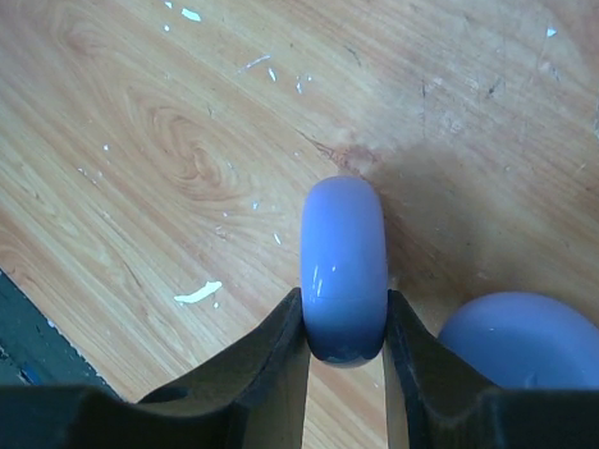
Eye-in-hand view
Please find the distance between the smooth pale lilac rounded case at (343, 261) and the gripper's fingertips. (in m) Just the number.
0.039
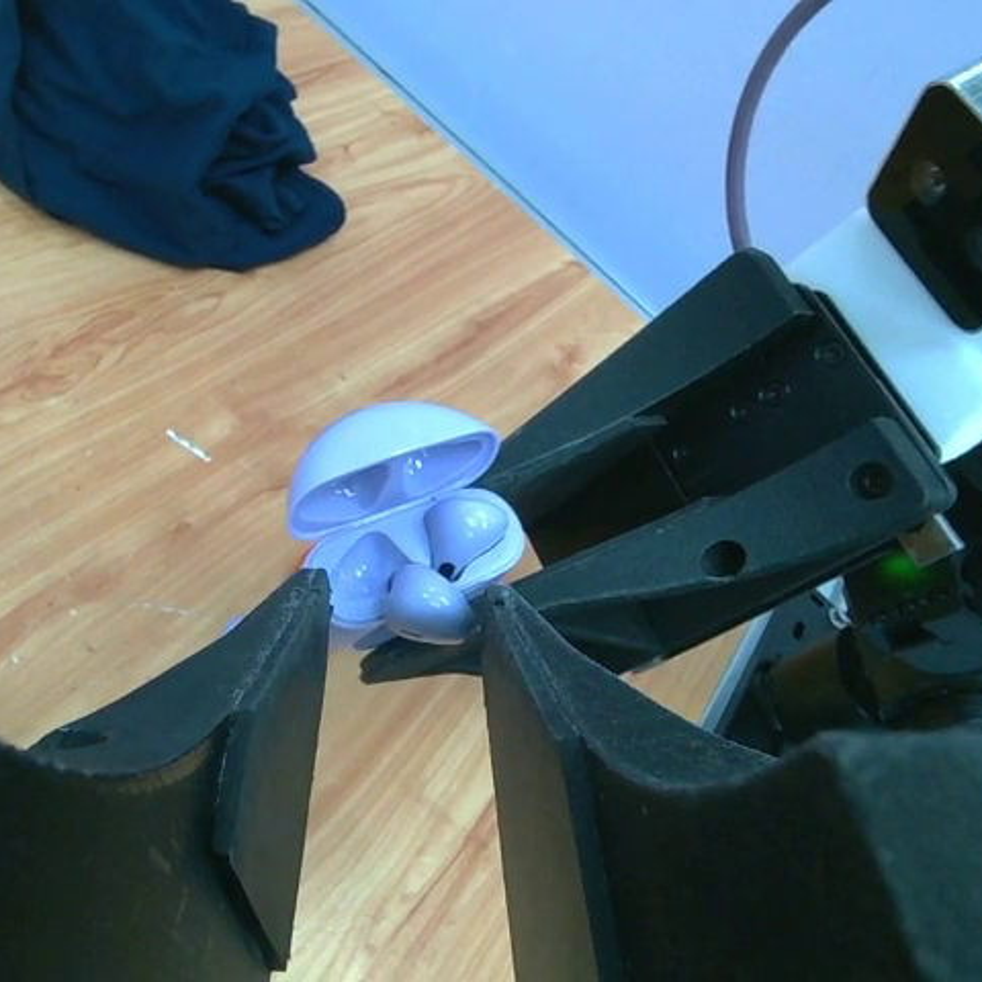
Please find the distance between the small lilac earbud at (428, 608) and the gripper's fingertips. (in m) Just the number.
0.009
